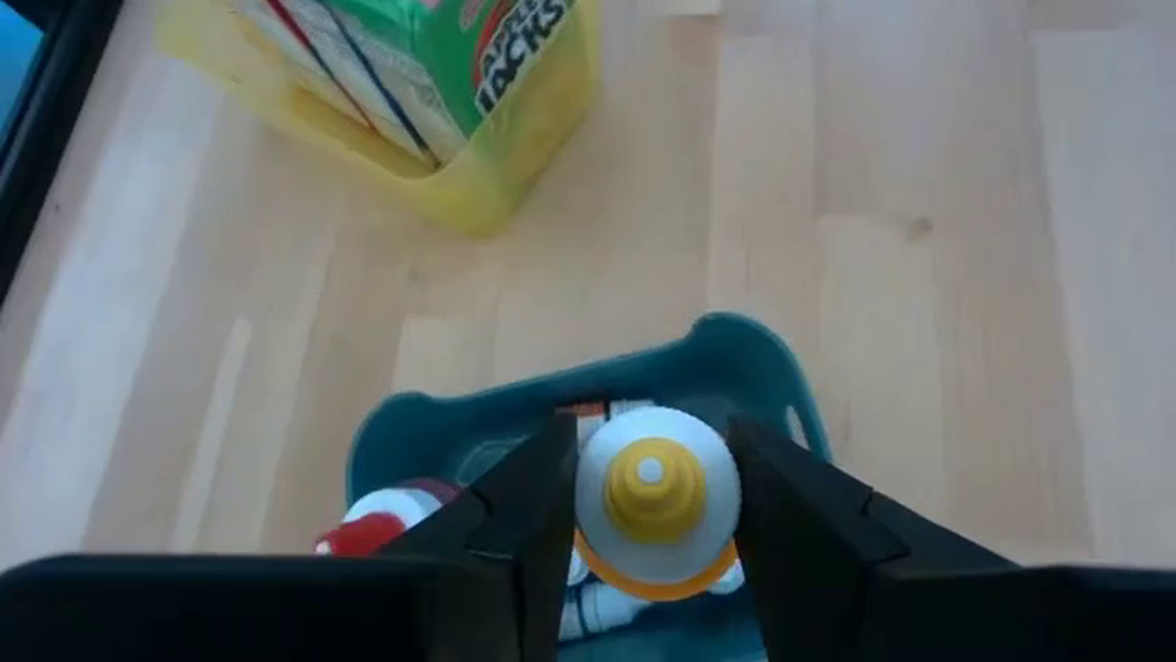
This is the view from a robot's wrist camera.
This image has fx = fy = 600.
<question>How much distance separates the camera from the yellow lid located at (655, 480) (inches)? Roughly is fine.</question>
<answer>3</answer>
